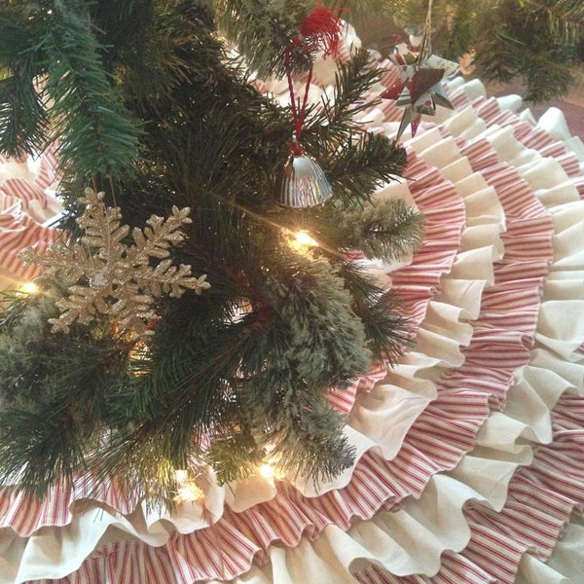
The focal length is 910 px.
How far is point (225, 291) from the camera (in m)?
0.68
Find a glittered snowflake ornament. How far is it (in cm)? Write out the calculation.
Position in the image: (118, 269)
Edges: (46, 274), (205, 276)
Size in pixels = √((205 − 46)² + (276 − 274)²) = 159 px
True size ≈ 10.8 cm
Depth = focal length × true size ÷ size in pixels = 910 × 10.8 ÷ 159 = 61.8 cm
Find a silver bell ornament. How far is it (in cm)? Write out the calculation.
Position in the image: (304, 183)
Edges: (293, 154), (310, 206)
Size in pixels = √((310 − 293)² + (206 − 154)²) = 55 px
True size ≈ 4.2 cm
Depth = focal length × true size ÷ size in pixels = 910 × 4.2 ÷ 55 = 69.5 cm
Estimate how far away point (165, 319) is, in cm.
67.5
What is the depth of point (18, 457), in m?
0.64
